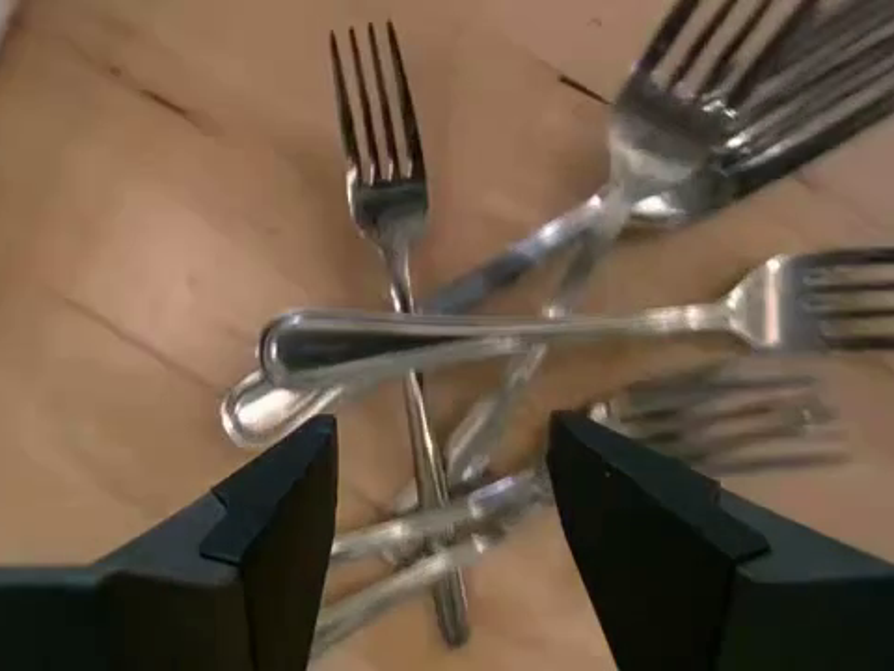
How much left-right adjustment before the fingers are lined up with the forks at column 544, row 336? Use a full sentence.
Seen from the wrist camera, the forks at column 544, row 336 is offset from the fingertips by 29 mm to the right.

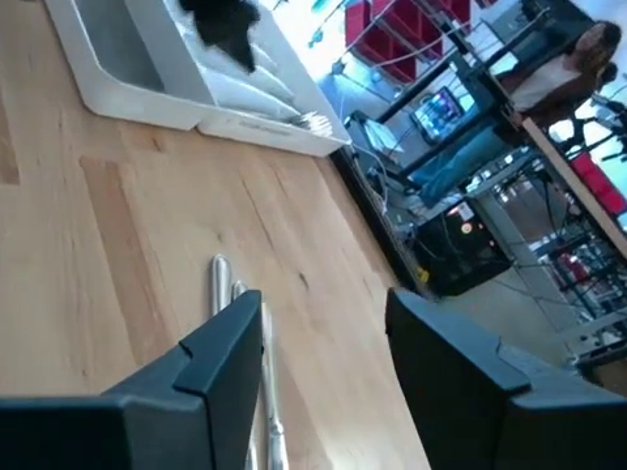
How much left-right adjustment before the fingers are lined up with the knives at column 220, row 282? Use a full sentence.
Seen from the wrist camera, the knives at column 220, row 282 is offset from the fingertips by 69 mm to the left.

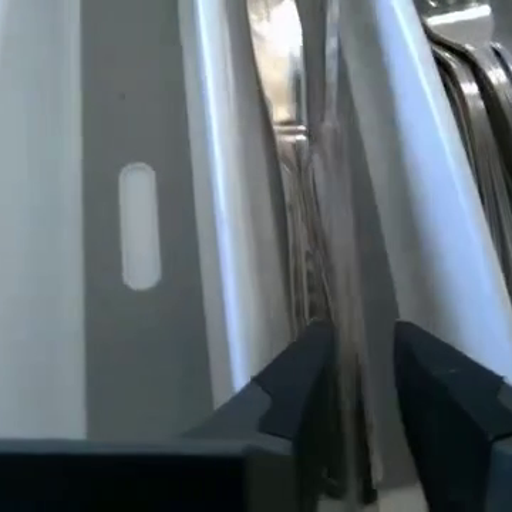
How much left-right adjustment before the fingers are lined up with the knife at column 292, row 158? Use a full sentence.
Seen from the wrist camera, the knife at column 292, row 158 is offset from the fingertips by 19 mm to the left.

